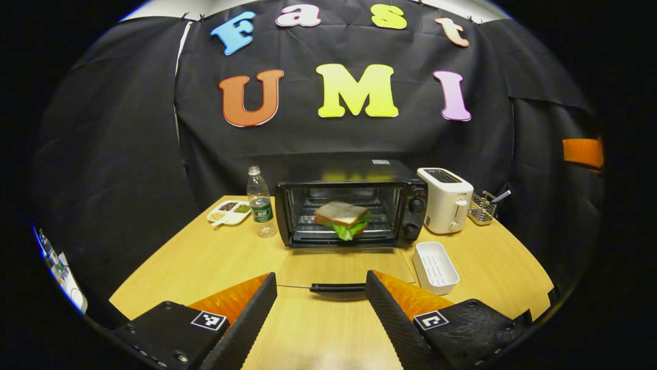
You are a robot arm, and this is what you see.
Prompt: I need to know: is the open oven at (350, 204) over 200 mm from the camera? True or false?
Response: true

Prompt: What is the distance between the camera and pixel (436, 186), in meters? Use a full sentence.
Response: Relative to the camera, pixel (436, 186) sits at a depth of 0.443 m.

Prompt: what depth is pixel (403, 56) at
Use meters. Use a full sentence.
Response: The distance from the camera to pixel (403, 56) is 0.656 m.

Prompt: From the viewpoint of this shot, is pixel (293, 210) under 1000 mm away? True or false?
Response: true

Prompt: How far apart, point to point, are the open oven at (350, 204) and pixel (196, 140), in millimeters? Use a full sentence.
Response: A string stretched from the open oven at (350, 204) to pixel (196, 140) would measure 817 mm.

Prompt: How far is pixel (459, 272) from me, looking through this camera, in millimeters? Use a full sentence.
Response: Pixel (459, 272) sits 316 mm from the camera.

